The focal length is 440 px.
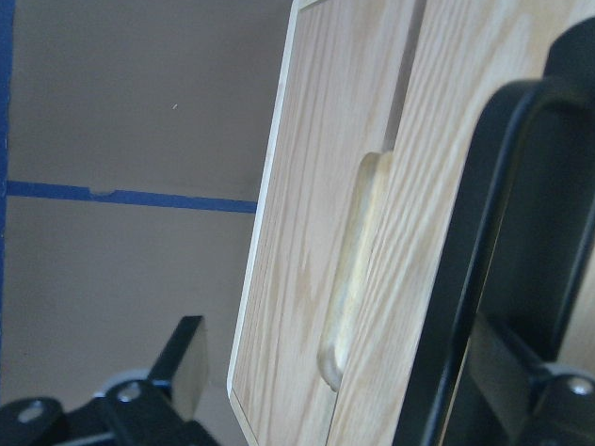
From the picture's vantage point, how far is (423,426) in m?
0.135

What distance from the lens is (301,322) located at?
0.889ft

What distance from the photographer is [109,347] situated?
1.143ft

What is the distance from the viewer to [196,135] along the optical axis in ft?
1.092

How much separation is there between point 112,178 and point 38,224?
0.191 ft

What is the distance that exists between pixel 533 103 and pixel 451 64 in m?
0.070

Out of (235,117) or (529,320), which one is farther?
(235,117)

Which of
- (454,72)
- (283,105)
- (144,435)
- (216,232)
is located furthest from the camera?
(216,232)

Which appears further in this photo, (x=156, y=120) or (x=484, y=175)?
(x=156, y=120)

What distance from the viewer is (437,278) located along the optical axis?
13.3 cm

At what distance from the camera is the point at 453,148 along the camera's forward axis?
0.563ft

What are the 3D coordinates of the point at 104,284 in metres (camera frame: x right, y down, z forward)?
(-0.145, 0.046, 0.335)

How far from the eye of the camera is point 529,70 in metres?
0.145

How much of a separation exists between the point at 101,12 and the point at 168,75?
2.20 inches

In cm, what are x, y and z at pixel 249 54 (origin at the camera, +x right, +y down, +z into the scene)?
(-3.6, -12.8, 33.3)

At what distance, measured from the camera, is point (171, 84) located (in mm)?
317

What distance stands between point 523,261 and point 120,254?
287 millimetres

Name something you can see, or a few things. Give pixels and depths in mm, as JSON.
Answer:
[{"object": "recessed groove", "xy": [360, 262], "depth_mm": 223}]
